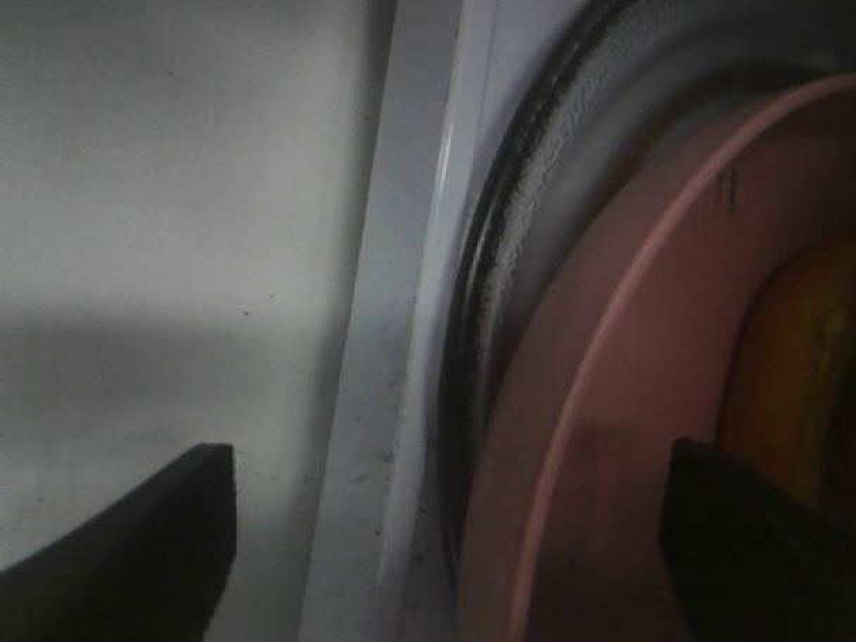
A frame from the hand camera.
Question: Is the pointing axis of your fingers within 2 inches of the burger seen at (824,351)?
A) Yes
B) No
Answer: B

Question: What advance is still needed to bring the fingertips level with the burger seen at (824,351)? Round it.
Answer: 2 inches.

